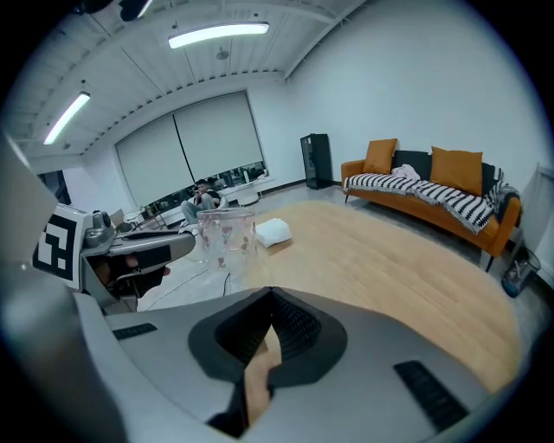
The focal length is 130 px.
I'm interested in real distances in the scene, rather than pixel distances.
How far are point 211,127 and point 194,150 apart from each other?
0.641 metres

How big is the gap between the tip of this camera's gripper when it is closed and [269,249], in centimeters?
31.6

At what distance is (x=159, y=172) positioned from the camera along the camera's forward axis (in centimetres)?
236.7

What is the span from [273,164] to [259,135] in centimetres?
76.7

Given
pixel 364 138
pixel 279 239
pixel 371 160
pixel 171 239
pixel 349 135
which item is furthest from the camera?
pixel 349 135

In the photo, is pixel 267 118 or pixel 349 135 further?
pixel 267 118

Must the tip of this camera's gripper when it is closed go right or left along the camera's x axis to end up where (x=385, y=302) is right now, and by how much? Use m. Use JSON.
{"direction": "right", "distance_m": 0.219}

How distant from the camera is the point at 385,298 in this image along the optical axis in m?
0.186

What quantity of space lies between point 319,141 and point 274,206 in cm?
147.0

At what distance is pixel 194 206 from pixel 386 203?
2598mm

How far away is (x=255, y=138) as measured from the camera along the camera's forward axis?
278.8cm

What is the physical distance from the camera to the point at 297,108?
243.1cm

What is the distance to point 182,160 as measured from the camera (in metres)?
2.465

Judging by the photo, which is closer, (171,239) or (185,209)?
(171,239)

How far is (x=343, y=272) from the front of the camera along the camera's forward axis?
27.2cm

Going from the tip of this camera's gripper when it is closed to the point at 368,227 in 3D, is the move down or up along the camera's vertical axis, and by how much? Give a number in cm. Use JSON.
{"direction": "up", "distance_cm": 3.8}

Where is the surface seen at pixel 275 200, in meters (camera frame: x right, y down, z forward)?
(0.053, -0.455, 2.520)

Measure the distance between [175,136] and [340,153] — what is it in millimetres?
3474

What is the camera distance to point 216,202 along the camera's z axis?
2.415m

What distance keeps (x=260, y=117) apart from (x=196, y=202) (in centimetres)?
230.4

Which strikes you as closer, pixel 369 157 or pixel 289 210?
pixel 289 210

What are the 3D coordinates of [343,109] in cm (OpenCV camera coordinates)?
(110.2, -179.6, 151.9)

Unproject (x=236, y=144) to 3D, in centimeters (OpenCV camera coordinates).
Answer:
(-83.8, -184.8, 270.7)

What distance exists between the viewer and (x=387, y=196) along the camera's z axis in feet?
3.171

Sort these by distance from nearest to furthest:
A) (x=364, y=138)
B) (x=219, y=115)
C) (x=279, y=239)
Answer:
(x=279, y=239), (x=364, y=138), (x=219, y=115)

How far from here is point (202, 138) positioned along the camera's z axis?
2.429 m

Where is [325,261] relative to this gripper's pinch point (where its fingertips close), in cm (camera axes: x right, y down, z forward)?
(14.4, 4.6, 21.1)
